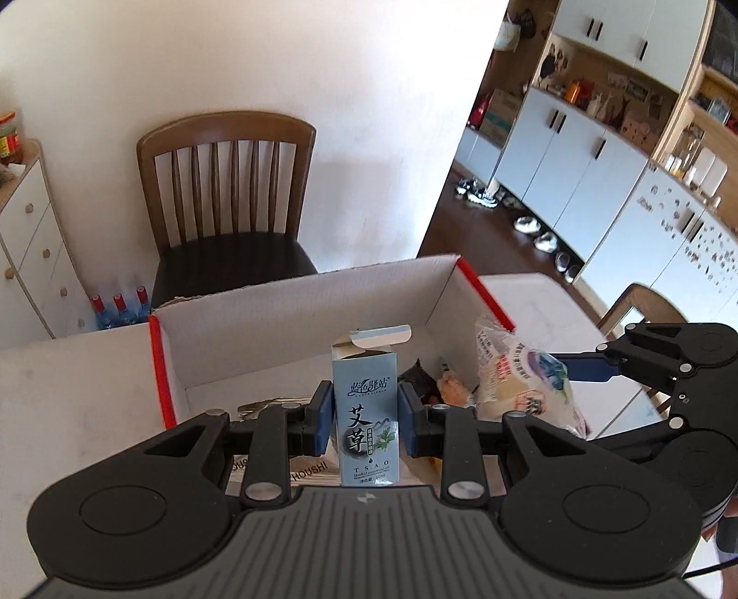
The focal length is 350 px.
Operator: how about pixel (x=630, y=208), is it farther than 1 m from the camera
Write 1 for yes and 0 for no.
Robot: 1
